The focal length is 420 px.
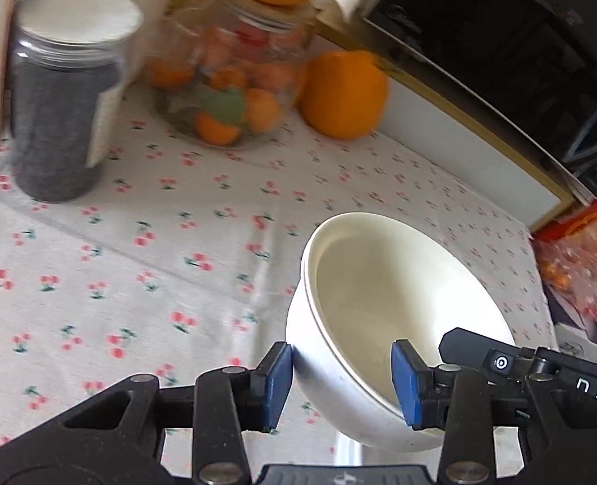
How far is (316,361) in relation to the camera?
0.448 ft

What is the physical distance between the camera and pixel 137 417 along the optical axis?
0.078 m

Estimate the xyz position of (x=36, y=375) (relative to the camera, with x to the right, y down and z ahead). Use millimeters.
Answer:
(-141, 68, 182)

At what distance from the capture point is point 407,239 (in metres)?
0.201

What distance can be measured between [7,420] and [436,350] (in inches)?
8.82

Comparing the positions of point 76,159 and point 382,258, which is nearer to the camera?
point 382,258

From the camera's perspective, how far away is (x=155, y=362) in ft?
0.726

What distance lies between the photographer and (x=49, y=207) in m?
0.239

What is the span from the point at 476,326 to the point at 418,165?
357 mm

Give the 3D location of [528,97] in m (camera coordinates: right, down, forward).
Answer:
(0.272, -0.178, 0.425)

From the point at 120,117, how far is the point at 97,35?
0.142 meters

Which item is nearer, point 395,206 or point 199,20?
point 199,20

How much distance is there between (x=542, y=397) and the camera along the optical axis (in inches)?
3.00

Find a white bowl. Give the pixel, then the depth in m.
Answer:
(380, 299), 0.202 m

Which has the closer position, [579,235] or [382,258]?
[382,258]

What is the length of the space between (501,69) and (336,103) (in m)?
0.198

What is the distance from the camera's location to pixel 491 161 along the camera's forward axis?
54.8 centimetres

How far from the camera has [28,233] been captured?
0.221m
